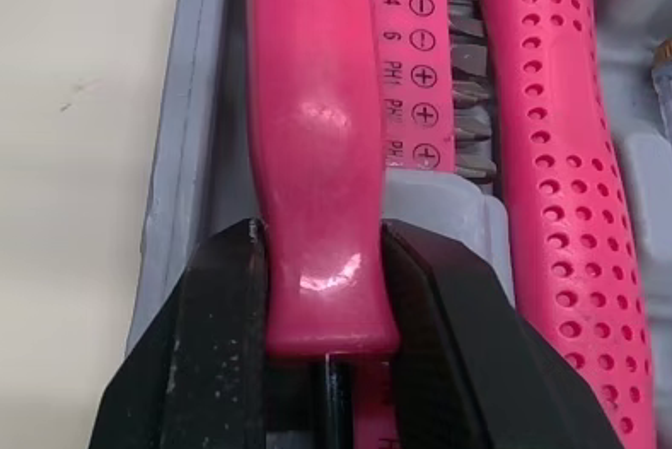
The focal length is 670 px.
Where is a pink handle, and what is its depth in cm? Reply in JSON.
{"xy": [573, 262], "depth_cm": 10.7}
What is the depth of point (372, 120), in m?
0.099
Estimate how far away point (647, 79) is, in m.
0.140
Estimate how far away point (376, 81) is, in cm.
10.3
